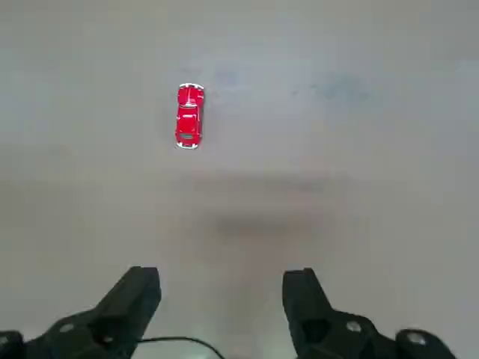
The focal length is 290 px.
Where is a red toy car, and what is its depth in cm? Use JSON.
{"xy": [190, 93], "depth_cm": 50.8}
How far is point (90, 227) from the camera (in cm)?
58.9
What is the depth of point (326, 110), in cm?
52.7
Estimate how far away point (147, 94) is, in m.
0.531
